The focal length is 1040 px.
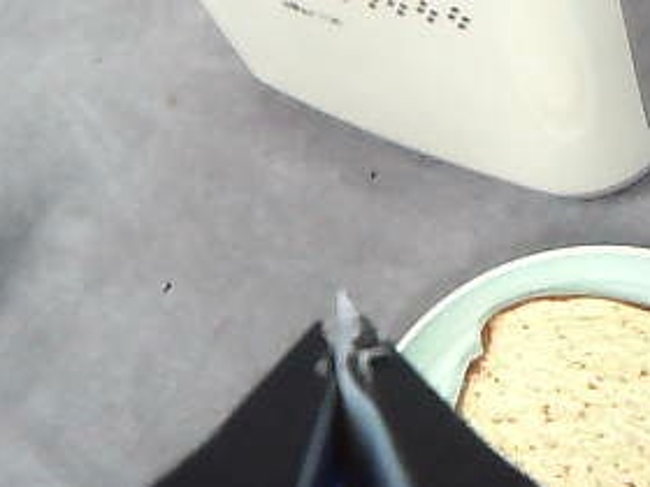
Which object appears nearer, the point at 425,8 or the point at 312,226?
the point at 425,8

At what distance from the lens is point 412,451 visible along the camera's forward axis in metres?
0.097

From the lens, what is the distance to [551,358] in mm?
436

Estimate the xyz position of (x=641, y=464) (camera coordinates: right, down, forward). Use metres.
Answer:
(0.119, 0.083, 0.403)

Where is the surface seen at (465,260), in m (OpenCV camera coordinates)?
(0.066, 0.008, 0.496)

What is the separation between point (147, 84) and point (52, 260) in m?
0.122

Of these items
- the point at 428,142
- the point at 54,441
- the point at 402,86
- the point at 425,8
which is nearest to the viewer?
the point at 425,8

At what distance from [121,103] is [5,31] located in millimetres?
133

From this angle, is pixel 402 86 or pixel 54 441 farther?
pixel 54 441

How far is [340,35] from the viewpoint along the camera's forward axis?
44.2cm

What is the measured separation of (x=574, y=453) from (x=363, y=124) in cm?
19.8

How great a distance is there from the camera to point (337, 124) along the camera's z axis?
0.562 metres

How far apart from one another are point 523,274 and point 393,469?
37.6 cm

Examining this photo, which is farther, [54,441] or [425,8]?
[54,441]

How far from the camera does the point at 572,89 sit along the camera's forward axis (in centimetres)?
39.6

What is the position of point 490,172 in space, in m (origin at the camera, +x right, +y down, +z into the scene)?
(0.078, -0.033, 0.489)

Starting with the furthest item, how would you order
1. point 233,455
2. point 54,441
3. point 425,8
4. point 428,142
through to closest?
point 54,441 → point 428,142 → point 425,8 → point 233,455

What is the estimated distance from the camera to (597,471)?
0.407 m

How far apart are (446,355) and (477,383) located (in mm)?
24

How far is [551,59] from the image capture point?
0.380 metres

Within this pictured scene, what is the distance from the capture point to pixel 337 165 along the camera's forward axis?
0.549 meters

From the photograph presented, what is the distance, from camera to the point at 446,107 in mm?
446

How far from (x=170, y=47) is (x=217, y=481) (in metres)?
0.573
